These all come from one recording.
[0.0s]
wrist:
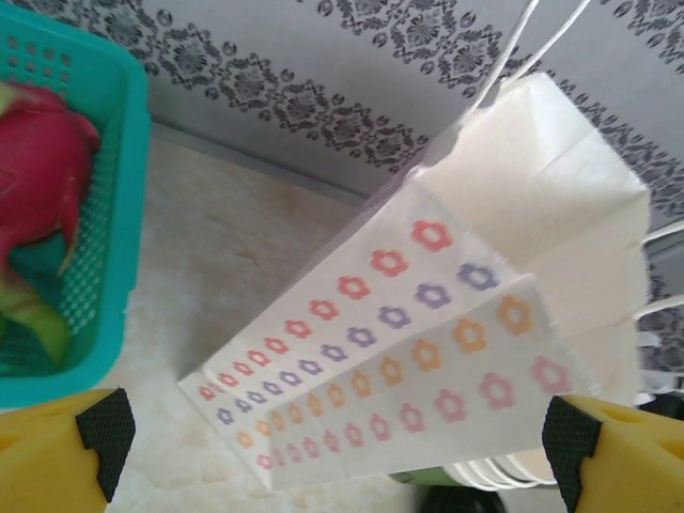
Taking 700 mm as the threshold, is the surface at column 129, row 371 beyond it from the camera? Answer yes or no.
no
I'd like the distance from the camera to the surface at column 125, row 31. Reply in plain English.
The camera is 375 mm from the surface at column 125, row 31.
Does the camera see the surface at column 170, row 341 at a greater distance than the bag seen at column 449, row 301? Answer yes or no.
yes
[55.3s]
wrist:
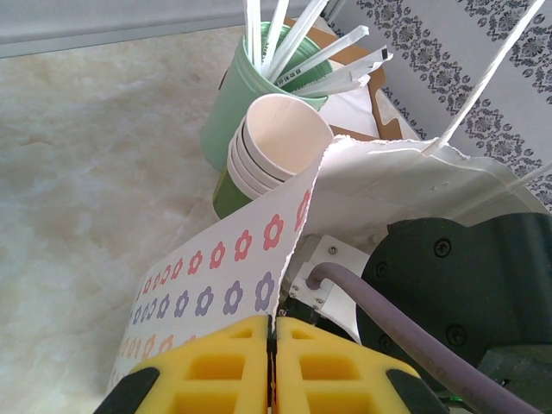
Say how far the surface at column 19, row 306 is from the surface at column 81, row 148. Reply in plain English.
About 172 mm apart.
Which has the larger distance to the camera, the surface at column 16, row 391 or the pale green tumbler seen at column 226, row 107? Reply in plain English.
The pale green tumbler seen at column 226, row 107, by depth.
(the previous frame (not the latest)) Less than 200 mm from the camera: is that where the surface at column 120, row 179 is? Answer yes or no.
no
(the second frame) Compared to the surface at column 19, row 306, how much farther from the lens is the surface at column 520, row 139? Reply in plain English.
The surface at column 520, row 139 is 331 mm farther back.
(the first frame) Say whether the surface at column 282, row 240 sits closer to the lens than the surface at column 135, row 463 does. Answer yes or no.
no
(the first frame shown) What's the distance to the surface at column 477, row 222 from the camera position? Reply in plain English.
334 mm.
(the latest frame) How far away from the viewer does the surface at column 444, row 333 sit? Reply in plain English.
Approximately 95 mm.
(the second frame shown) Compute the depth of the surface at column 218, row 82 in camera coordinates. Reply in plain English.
504 mm or so.
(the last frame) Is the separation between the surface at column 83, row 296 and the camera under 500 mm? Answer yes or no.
yes
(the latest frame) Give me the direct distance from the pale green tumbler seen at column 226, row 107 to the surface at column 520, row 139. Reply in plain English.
Close to 570 mm.
